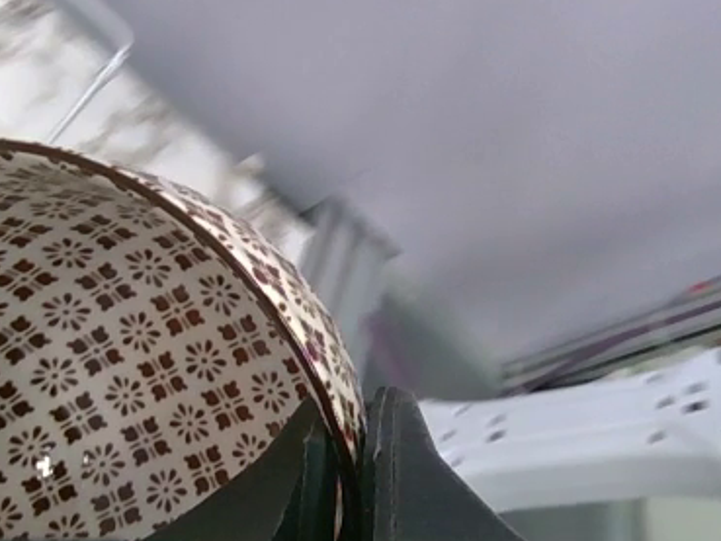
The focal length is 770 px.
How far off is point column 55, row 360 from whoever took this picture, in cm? Maybe 17.4cm.
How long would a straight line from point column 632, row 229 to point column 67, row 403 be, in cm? About 59.1cm, straight-line.
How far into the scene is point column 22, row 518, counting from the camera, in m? I'd estimate 0.172m.
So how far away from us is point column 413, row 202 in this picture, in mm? 702mm, roughly.
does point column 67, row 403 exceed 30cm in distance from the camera no
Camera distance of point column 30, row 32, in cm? The depth is 56.2cm.
